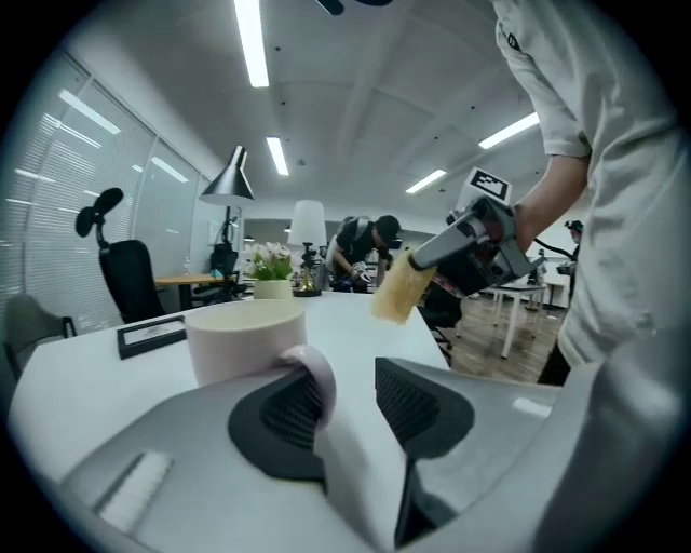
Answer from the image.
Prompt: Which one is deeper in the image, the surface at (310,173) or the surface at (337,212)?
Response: surface at (337,212)

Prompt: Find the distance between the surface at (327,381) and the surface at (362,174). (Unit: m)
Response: 4.40

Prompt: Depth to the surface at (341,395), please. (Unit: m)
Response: 0.14

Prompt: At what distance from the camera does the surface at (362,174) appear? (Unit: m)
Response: 3.60

